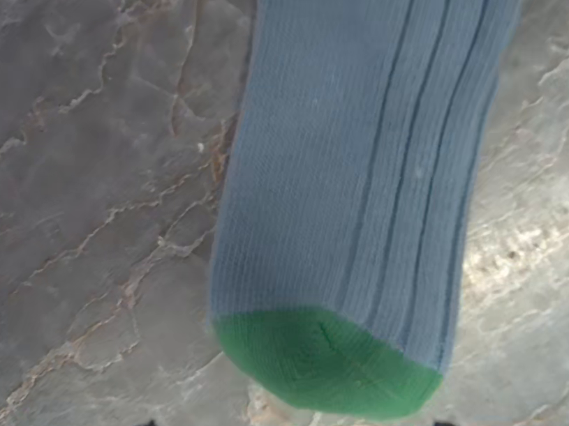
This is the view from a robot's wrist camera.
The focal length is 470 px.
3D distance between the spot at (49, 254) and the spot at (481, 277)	0.147 m
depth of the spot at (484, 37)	0.132 m
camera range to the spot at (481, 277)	0.147 m
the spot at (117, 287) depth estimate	0.168 m
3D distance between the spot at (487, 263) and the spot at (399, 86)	0.057 m
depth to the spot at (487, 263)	0.146 m
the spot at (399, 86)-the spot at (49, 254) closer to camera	the spot at (399, 86)
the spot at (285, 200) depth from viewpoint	0.152 m
